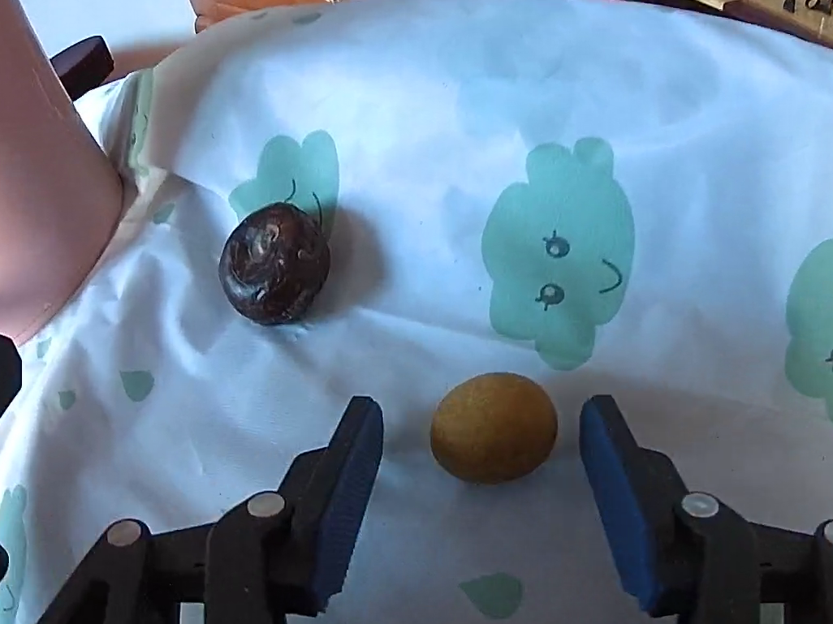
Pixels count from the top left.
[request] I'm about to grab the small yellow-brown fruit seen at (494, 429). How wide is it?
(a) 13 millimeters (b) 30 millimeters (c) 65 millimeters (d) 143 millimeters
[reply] b
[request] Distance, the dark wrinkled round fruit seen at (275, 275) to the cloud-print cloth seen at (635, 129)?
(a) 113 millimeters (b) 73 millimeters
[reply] a
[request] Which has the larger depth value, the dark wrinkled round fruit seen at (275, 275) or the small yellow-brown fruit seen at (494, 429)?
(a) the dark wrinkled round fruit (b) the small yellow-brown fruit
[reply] a
